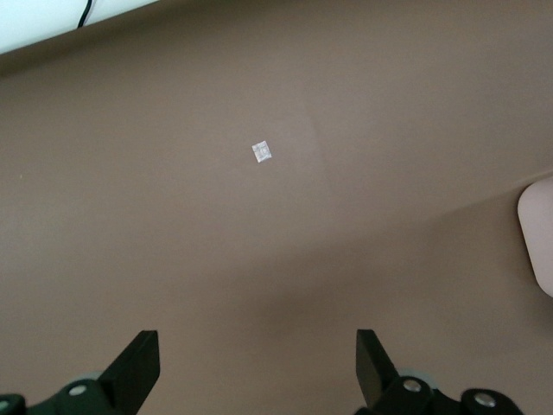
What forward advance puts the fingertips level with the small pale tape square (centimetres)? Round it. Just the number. 39
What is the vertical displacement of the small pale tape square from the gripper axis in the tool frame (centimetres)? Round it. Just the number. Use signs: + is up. 13
